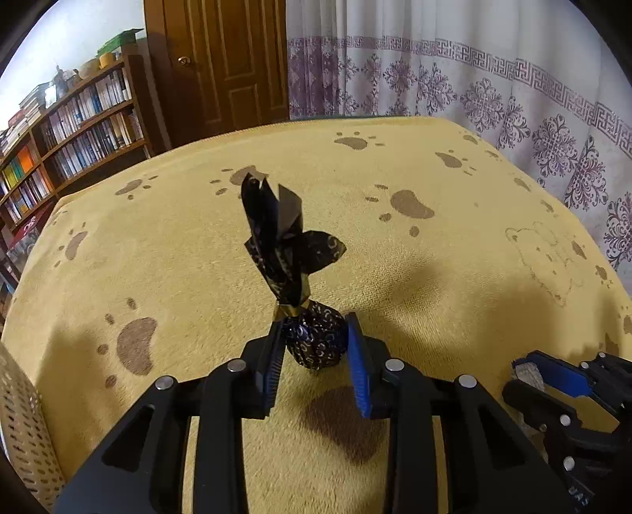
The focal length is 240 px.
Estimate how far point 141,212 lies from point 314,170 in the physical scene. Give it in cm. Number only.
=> 19.3
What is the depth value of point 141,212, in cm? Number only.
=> 21.0
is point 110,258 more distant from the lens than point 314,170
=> no
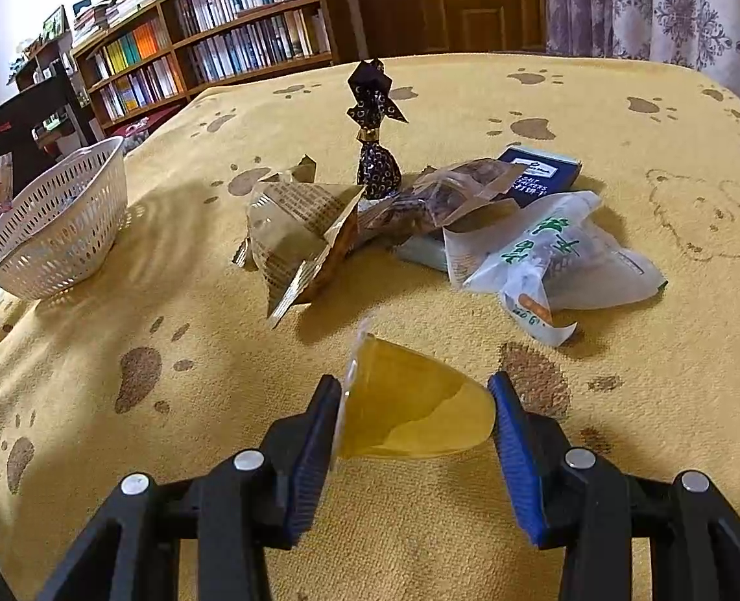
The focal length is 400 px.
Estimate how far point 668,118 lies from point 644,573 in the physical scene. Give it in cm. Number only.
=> 37.3
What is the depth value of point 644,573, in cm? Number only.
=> 8.5
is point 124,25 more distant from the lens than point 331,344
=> yes
